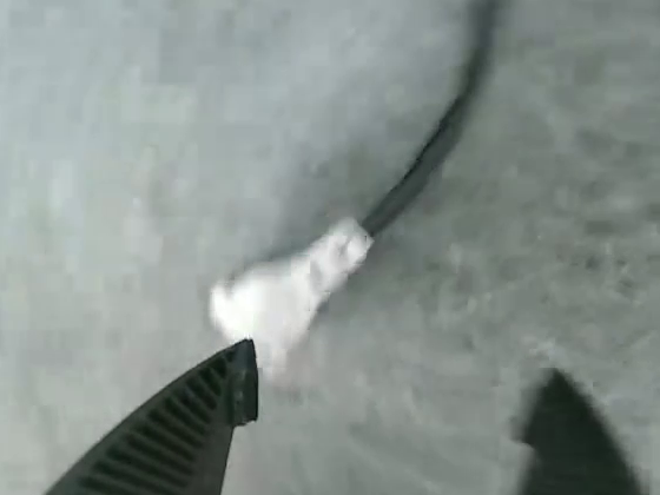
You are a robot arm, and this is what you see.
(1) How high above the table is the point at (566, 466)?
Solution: Around 5.3 centimeters.
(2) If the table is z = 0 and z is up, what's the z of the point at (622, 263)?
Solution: Around 0.0 centimeters.
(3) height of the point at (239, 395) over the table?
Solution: Around 3.0 centimeters.
